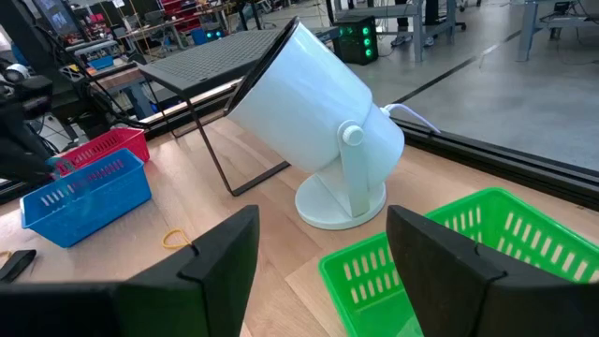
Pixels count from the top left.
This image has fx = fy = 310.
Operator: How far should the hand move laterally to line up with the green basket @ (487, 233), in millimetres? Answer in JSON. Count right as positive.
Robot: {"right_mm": 138}
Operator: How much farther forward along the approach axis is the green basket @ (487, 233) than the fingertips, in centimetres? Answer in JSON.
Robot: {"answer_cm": 11.0}
